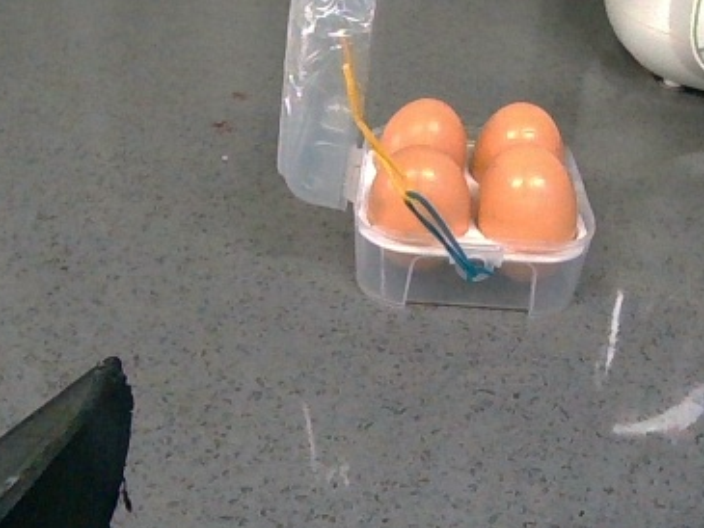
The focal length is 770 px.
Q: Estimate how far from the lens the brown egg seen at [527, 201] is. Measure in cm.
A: 30.7
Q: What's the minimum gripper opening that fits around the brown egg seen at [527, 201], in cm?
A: 3.8
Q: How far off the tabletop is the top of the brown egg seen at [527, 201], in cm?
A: 5.8
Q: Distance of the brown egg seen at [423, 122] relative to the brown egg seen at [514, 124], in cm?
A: 4.0
